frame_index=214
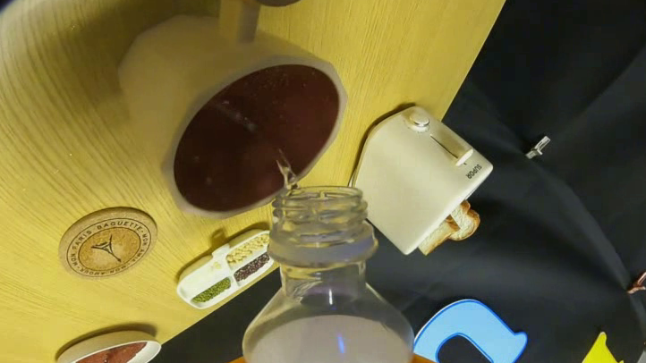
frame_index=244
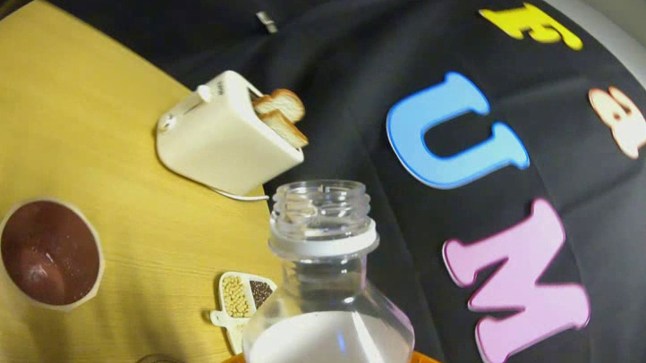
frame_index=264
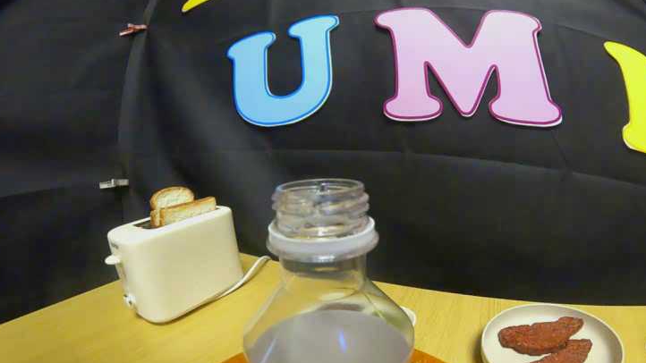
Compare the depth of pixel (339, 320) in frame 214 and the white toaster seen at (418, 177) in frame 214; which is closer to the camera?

Pixel (339, 320) in frame 214

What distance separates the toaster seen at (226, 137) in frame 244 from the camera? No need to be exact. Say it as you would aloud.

Thirty-eight centimetres

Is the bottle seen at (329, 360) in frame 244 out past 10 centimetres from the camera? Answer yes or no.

No

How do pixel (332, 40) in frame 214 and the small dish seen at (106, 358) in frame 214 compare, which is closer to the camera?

Pixel (332, 40) in frame 214

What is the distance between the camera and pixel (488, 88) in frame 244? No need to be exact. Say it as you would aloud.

Sixty-five centimetres

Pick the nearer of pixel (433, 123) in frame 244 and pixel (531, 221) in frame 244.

Pixel (531, 221) in frame 244

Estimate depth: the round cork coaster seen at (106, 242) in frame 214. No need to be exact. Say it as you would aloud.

Nineteen centimetres

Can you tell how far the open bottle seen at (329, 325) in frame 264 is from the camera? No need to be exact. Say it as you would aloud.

Eight centimetres

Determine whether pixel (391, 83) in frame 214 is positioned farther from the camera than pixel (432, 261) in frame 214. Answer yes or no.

No

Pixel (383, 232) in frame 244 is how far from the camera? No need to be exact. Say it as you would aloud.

Sixty centimetres

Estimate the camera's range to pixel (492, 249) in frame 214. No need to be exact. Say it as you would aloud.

Sixty-eight centimetres

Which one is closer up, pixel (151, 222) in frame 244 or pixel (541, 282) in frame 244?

Pixel (151, 222) in frame 244

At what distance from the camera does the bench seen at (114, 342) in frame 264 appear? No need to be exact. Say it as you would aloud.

Twenty-nine centimetres

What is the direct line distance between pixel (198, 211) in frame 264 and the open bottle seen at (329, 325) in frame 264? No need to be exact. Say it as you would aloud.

Forty-two centimetres

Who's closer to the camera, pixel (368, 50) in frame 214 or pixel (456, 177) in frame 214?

Pixel (368, 50) in frame 214

